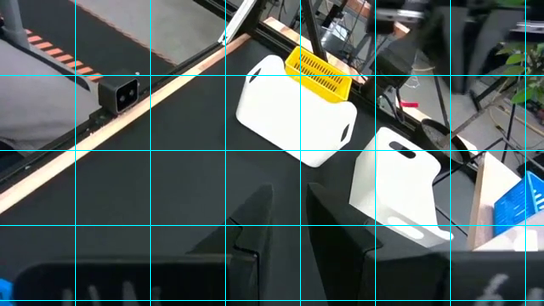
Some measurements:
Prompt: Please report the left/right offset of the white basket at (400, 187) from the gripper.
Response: 202 mm right

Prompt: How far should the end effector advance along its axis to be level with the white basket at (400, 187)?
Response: 305 mm

